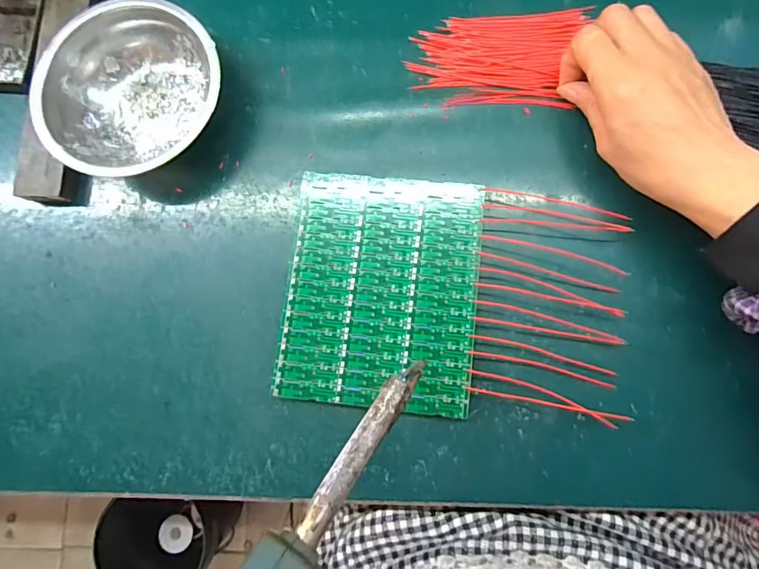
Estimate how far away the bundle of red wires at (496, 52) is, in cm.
33.8
